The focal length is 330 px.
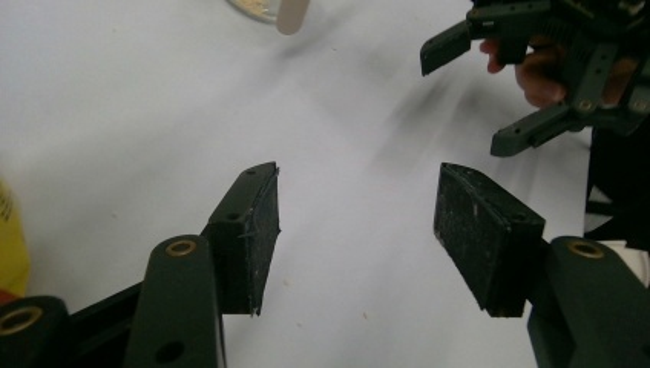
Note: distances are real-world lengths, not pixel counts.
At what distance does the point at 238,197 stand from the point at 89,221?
0.349 ft

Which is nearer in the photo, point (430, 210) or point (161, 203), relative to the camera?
point (161, 203)

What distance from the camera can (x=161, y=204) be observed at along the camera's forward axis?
164 millimetres

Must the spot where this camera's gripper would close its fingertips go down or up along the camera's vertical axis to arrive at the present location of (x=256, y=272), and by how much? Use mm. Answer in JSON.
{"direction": "down", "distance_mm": 19}

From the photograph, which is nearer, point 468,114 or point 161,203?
point 161,203

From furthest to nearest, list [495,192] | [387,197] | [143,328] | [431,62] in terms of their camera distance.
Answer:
[431,62] → [387,197] → [495,192] → [143,328]

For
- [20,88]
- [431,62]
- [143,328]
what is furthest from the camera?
[431,62]

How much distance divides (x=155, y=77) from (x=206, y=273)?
0.570 feet

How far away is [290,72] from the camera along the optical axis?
0.794 feet

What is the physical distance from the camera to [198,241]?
72 mm

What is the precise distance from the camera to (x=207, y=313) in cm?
5.4

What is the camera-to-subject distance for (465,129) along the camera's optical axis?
295 mm

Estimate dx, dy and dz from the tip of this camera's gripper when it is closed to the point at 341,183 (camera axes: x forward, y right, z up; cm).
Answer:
(10.3, 0.0, 0.3)

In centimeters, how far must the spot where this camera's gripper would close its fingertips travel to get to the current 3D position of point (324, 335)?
9.3

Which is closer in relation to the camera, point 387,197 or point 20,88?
point 20,88

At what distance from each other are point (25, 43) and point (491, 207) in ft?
0.766

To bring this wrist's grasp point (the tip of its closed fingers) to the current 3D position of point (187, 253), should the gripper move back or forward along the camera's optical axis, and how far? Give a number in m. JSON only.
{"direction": "back", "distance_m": 0.043}

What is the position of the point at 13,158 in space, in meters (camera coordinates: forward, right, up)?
(0.148, -0.140, 0.011)

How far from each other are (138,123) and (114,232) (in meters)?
0.062

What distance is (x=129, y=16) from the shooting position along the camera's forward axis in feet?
0.685

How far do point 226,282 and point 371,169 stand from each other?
166 mm

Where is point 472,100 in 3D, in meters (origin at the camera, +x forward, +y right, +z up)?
(0.321, 0.143, 0.081)

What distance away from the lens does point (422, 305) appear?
19.7 centimetres

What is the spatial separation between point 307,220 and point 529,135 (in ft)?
0.467

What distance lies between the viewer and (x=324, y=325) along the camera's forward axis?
0.553 ft

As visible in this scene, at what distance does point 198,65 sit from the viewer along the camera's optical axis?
8.36 inches

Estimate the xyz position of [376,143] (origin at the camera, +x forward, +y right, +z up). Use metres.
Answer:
(0.244, 0.037, 0.030)
